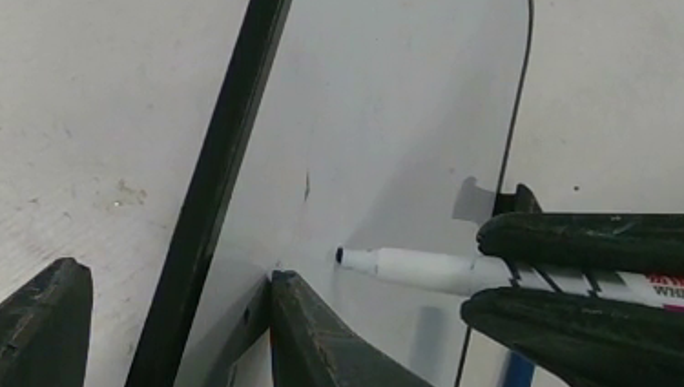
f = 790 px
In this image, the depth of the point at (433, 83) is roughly 10.2 inches.
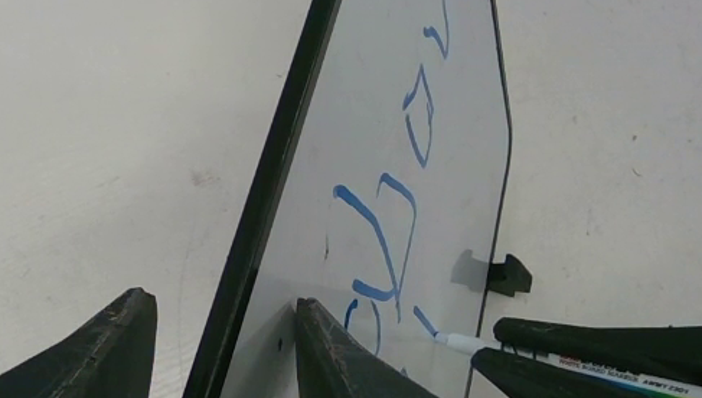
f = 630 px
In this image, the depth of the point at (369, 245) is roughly 7.7 inches.
